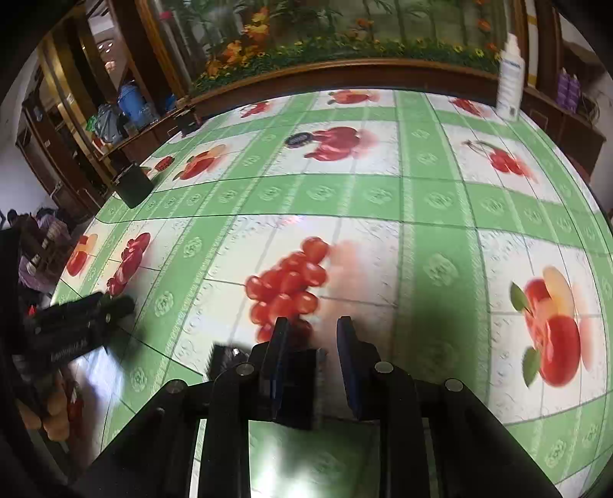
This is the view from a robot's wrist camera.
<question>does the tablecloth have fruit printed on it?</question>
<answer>yes, it does</answer>
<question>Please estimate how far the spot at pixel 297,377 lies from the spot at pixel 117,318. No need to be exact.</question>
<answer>16 centimetres</answer>
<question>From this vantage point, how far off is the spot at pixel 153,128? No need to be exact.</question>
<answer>96 centimetres</answer>
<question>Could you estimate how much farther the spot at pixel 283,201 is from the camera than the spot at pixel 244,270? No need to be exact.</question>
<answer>4 centimetres</answer>
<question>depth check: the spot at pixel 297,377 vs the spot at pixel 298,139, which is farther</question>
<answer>the spot at pixel 298,139</answer>
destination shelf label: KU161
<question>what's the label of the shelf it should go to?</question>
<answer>KU161</answer>
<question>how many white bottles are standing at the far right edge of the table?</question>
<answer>just one</answer>
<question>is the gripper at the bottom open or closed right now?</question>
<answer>it's open, with a gap between the two jaws.</answer>
